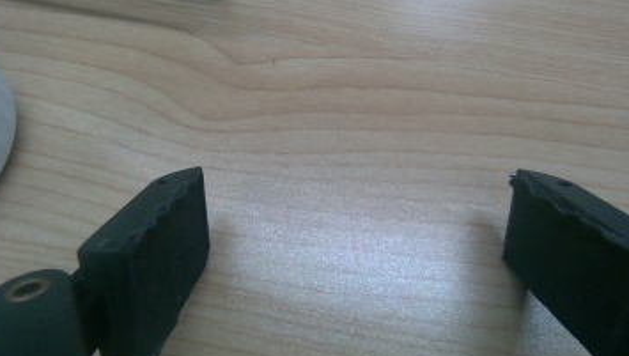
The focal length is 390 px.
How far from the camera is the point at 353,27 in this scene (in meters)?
0.142

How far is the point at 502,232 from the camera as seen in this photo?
10.5 centimetres

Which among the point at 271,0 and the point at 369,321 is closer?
the point at 369,321

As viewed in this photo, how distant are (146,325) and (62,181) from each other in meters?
0.073

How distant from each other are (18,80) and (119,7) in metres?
0.045

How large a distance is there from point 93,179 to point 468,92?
0.398 feet

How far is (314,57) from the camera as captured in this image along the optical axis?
13.5cm

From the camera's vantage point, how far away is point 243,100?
127 mm

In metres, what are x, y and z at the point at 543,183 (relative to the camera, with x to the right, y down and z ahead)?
(0.047, 0.001, 0.078)

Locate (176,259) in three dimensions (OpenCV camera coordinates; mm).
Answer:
(-26, 15, 74)

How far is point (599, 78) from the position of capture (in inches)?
5.05

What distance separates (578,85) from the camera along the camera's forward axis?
5.01 inches

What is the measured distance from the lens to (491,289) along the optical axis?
98 mm

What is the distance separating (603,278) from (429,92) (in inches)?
3.12

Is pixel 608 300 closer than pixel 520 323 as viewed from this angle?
Yes

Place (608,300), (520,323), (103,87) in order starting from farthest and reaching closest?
(103,87)
(520,323)
(608,300)

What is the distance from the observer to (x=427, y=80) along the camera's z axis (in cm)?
13.0

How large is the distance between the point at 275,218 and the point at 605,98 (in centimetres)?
11.6

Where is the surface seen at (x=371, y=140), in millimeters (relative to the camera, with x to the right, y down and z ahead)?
(18, -12, 119)

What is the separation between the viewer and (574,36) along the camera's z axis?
0.138 m

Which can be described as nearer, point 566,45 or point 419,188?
point 419,188

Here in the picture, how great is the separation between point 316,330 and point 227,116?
0.070 meters

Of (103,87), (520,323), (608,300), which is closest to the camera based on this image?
(608,300)
